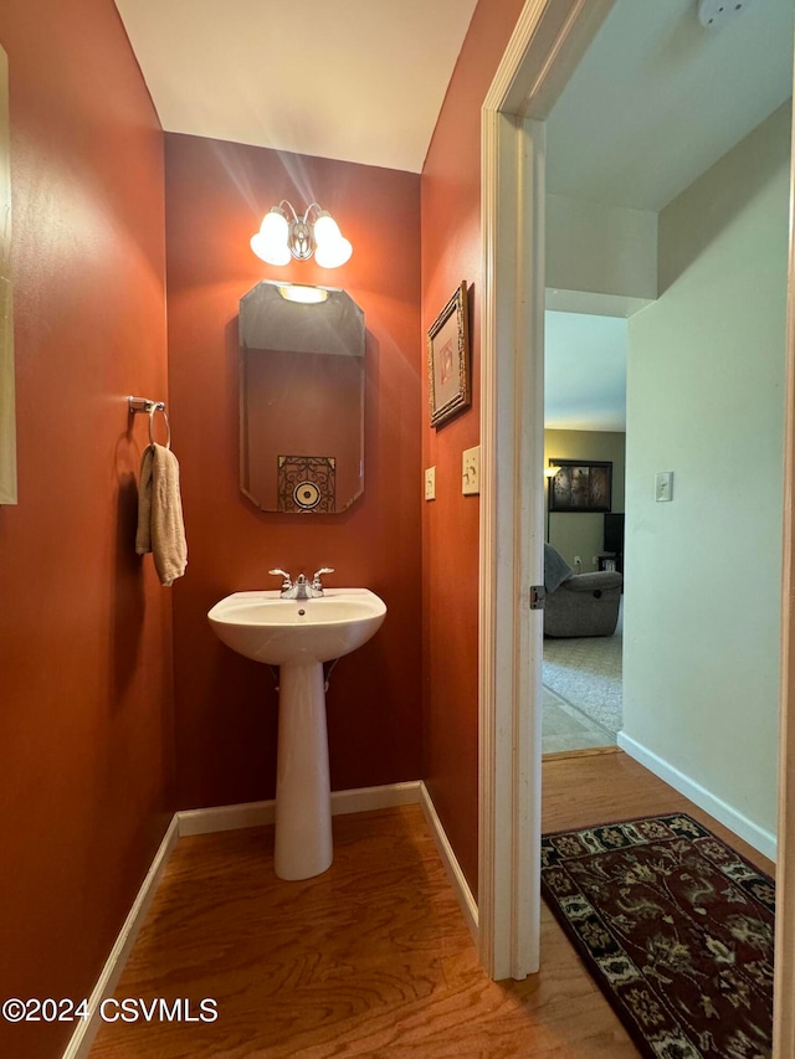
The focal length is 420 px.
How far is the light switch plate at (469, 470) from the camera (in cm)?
112.3
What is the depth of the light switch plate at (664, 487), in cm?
186.0
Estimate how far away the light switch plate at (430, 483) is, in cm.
152.2
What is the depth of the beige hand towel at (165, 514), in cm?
116.7
